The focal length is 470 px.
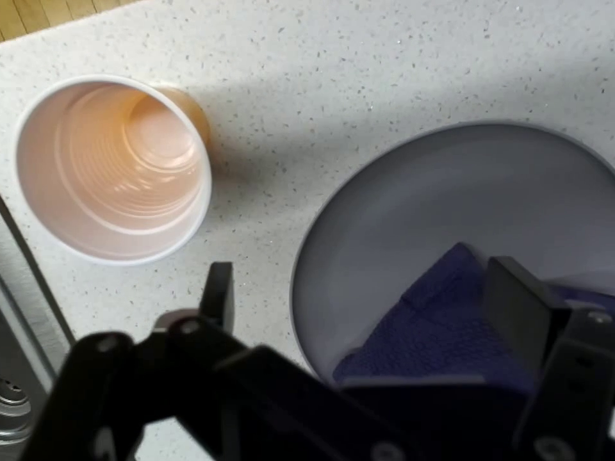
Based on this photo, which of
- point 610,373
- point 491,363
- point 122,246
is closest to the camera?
point 610,373

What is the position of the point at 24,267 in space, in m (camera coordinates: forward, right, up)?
(0.348, -0.220, -0.029)

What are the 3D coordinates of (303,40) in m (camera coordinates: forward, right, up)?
(0.303, -0.003, 0.124)

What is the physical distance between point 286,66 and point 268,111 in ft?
0.102

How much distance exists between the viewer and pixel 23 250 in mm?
344

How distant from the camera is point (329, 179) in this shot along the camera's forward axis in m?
0.341

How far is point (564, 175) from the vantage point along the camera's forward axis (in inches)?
13.59

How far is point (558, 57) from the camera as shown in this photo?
1.050ft

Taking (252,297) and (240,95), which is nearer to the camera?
(240,95)

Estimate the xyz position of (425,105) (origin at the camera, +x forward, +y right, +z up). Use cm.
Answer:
(32.5, 8.0, 8.6)

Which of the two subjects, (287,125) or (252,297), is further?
(252,297)

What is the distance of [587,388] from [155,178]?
29.2cm

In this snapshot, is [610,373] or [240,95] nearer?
[610,373]

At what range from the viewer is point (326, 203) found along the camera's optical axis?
329 mm

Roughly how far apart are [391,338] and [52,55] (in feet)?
1.035

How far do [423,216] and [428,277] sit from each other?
50mm

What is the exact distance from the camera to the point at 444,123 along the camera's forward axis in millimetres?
331

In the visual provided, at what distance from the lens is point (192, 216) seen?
0.786 feet

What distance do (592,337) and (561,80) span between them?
0.891 ft

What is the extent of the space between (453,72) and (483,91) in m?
0.026

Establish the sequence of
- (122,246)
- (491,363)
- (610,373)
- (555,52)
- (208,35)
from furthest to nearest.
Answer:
(491,363), (555,52), (208,35), (122,246), (610,373)

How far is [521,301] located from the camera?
14.5 cm

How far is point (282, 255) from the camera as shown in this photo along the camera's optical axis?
361mm
